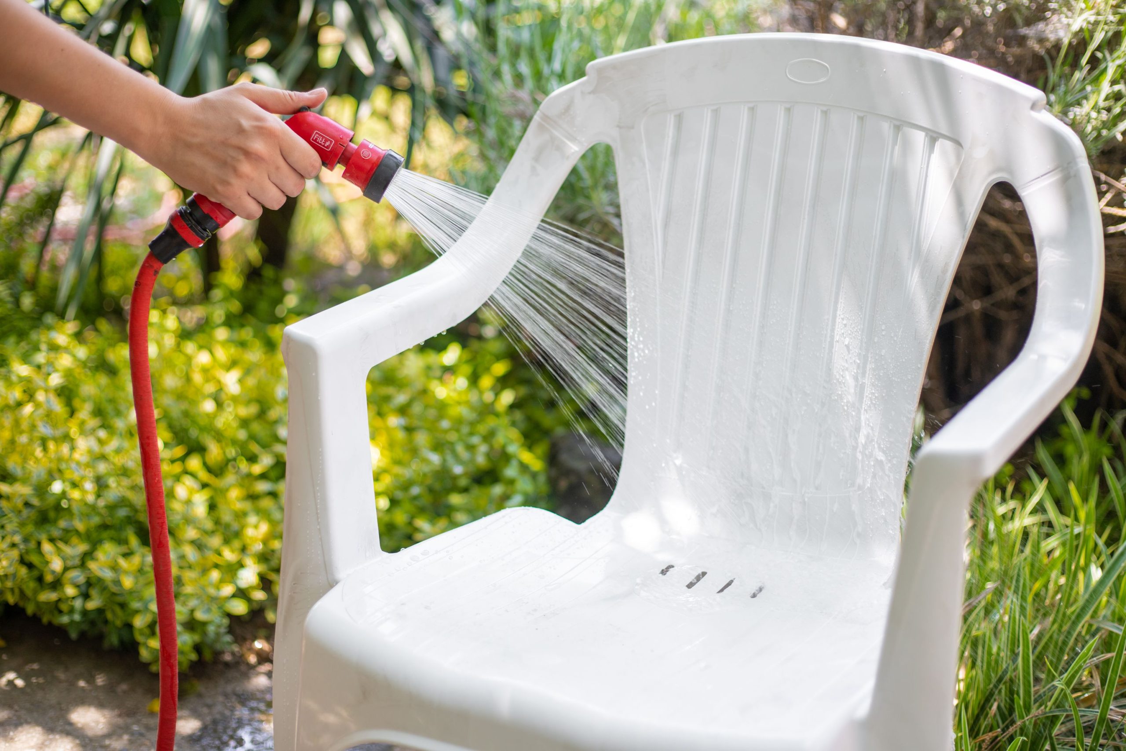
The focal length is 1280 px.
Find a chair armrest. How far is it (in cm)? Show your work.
Location: (1050, 328)
Edges: (980, 481), (1088, 166)
Apparent size = sqrt((1088 - 980)^2 + (481 - 166)^2) = 333 px
Actual size: about 22.7 cm
Depth = focal length * actual size / apparent size = 1280 * 22.7 / 333 = 87.3 cm
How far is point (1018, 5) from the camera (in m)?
1.335
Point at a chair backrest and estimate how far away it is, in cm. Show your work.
Location: (793, 268)
Edges: (739, 543), (838, 38)
Apparent size = sqrt((838 - 739)^2 + (543 - 38)^2) = 515 px
Actual size: about 43.9 cm
Depth = focal length * actual size / apparent size = 1280 * 43.9 / 515 = 109.1 cm
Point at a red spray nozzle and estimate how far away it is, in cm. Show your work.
Location: (331, 154)
Edges: (149, 244), (390, 150)
Apparent size = sqrt((390 - 149)^2 + (244 - 150)^2) = 259 px
Actual size: about 20.6 cm
Depth = focal length * actual size / apparent size = 1280 * 20.6 / 259 = 101.8 cm
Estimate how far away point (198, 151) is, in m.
0.983
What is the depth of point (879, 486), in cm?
106.8
